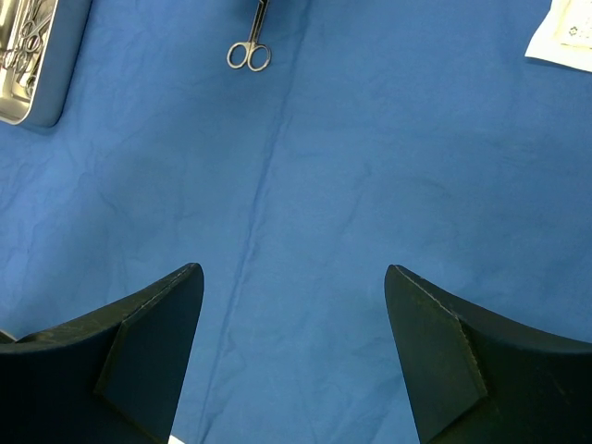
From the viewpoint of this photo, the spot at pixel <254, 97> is 37.8 centimeters away.
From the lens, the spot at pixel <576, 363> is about 4.6 centimeters away.
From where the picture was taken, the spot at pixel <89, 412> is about 7.0 centimeters away.
